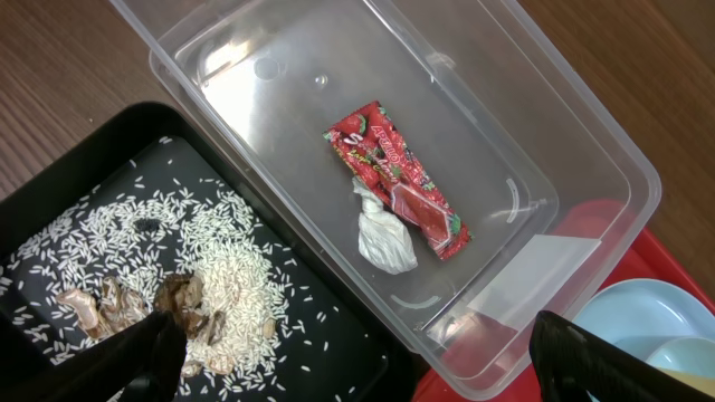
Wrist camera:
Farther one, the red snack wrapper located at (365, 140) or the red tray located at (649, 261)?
The red tray is more distant.

